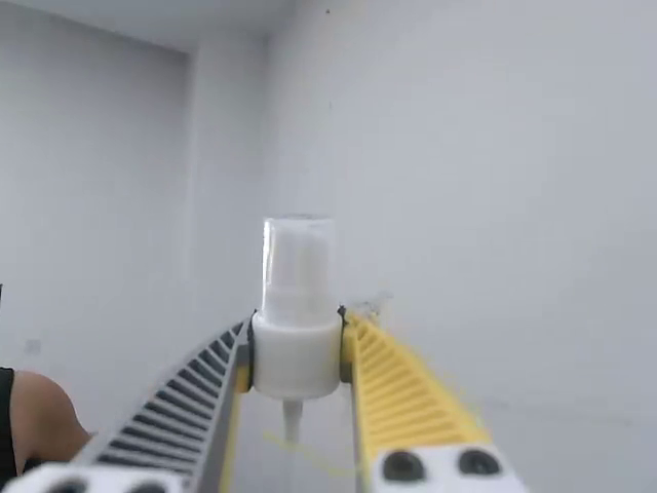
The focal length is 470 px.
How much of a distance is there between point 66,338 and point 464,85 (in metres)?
1.233

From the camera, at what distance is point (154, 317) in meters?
1.406

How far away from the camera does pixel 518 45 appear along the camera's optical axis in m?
0.631

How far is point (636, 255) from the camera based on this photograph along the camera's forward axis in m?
0.497

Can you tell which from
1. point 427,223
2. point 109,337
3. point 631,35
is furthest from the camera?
point 109,337

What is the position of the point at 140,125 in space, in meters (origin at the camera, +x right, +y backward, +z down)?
(-0.540, -1.442, -0.351)

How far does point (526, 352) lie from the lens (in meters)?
0.598

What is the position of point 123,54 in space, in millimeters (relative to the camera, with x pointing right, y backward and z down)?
(-589, -1439, -568)

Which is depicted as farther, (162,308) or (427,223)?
(162,308)

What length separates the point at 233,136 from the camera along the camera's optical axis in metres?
1.344

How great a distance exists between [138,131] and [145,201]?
21.7 centimetres

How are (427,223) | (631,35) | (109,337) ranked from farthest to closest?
(109,337), (427,223), (631,35)

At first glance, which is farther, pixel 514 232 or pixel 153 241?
pixel 153 241

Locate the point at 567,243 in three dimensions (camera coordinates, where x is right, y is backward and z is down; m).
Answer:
(0.302, -0.560, 0.005)

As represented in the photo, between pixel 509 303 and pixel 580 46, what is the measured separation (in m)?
0.327

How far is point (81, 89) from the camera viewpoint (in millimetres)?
1389

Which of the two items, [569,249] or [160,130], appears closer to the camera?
[569,249]

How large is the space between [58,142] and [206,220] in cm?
50.7

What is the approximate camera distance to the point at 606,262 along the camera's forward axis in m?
0.522

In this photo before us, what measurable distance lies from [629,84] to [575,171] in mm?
106

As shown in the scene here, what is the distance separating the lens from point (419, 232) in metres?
0.772

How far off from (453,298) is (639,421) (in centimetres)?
27.5

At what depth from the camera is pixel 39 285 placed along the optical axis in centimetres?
131.4
